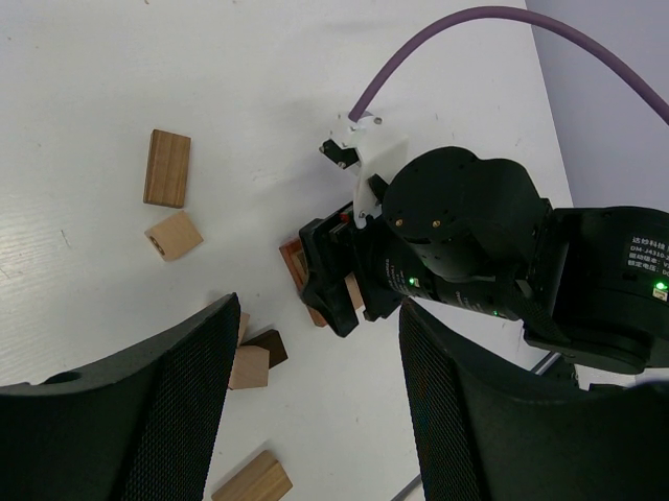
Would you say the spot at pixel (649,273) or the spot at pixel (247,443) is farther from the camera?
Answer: The spot at pixel (247,443).
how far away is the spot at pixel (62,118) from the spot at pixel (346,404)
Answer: 36.4 centimeters.
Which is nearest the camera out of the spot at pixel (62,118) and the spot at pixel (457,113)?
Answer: The spot at pixel (62,118).
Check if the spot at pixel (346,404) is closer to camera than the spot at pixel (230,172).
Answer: No.
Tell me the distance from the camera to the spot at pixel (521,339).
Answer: 60.9 centimeters.
